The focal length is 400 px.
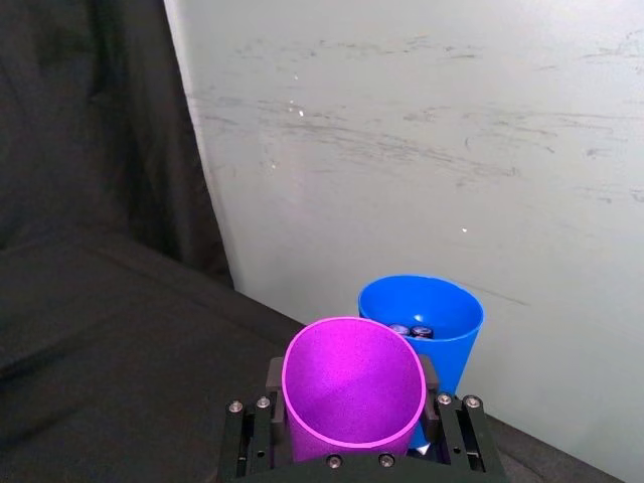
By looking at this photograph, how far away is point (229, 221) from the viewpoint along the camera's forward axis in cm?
98.8

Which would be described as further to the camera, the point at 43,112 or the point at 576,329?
the point at 43,112

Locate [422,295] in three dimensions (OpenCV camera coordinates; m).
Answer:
(0.059, 0.031, 0.232)

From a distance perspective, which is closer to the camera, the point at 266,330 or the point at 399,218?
the point at 266,330

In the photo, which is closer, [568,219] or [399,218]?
[568,219]

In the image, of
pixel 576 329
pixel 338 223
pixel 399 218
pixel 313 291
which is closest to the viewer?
pixel 576 329

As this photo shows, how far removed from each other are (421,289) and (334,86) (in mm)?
493

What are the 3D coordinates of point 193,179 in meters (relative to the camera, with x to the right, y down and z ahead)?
(-0.284, -0.139, 0.882)

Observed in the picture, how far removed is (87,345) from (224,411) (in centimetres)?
19.8

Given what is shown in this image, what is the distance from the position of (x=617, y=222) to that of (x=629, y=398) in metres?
0.25

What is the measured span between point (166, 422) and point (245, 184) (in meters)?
0.61

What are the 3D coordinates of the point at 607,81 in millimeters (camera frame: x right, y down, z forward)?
(300, -169, 412)

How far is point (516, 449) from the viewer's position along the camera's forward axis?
31.8 cm

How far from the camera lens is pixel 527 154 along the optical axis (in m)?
0.49

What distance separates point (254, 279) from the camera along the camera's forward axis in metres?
1.02

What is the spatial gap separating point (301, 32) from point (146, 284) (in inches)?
18.14

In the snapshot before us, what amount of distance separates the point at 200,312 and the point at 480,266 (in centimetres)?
40.3

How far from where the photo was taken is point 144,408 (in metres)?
0.37

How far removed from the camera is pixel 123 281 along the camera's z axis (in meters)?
0.56

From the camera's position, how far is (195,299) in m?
0.52

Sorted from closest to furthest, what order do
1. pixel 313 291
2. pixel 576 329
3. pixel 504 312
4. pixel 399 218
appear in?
pixel 576 329
pixel 504 312
pixel 399 218
pixel 313 291

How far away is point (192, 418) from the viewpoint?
355mm

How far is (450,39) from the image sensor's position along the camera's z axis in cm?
49.7
